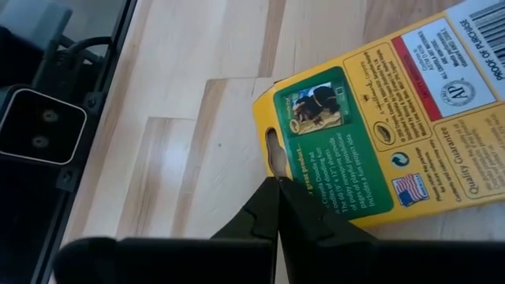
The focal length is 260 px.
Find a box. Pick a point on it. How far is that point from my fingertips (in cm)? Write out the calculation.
Where the fingertips would meet: at (278, 187), depth: about 10.9 cm
Box: at (387, 118), depth: about 9.6 cm
Forward = object depth - fingertip depth = 9.6 - 10.9 = -1.3 cm
Right of the fingertips: about 4.0 cm
Down from the fingertips: about -2.8 cm
Straight-line distance = sqrt(forward^2 + right^2 + down^2) = sqrt((-1.3)^2 + 4.0^2 + (-2.8)^2) = 5.1 cm
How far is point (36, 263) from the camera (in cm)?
18.7
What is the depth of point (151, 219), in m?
0.150
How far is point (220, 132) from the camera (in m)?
0.143
